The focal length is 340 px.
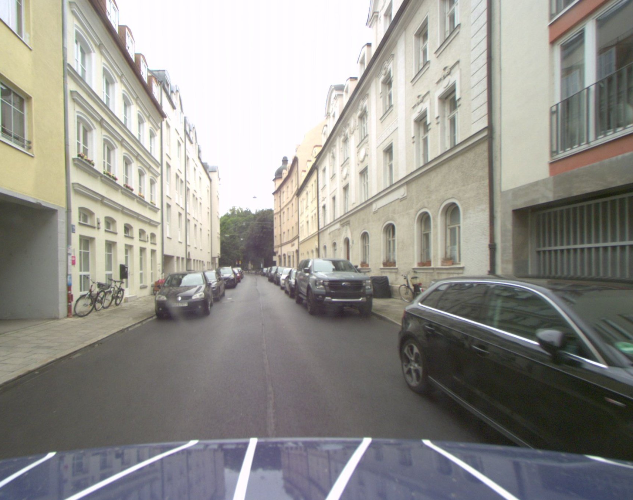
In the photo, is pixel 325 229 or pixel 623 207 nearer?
pixel 623 207

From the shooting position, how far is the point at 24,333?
691 centimetres

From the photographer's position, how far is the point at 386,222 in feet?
52.9

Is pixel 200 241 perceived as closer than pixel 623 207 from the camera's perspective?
No

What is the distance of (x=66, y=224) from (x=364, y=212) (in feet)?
47.0

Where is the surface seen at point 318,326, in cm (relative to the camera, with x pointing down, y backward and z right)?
(213, -943, -4)

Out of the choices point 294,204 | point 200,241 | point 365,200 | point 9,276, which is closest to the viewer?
point 9,276

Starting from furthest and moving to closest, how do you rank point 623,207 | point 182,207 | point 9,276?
point 182,207 → point 9,276 → point 623,207

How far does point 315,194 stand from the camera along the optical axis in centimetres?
3417

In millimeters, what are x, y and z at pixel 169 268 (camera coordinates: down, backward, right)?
(1307, -22197, -10448)

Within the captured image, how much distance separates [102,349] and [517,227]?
9717 millimetres

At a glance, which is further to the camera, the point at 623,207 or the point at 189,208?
the point at 189,208

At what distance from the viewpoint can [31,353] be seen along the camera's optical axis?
5653mm

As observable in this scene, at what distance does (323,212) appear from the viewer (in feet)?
99.1

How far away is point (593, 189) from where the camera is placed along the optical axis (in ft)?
22.8

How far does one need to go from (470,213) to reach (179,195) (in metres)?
20.5

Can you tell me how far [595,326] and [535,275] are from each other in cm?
584

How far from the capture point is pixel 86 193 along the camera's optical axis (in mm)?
9905

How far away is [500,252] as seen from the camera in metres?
9.09

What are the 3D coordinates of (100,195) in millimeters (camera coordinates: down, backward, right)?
(-2026, -11166, -7902)

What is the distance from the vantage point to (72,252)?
910 centimetres

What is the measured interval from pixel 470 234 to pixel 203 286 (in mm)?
8149

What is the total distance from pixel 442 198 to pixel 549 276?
13.3ft
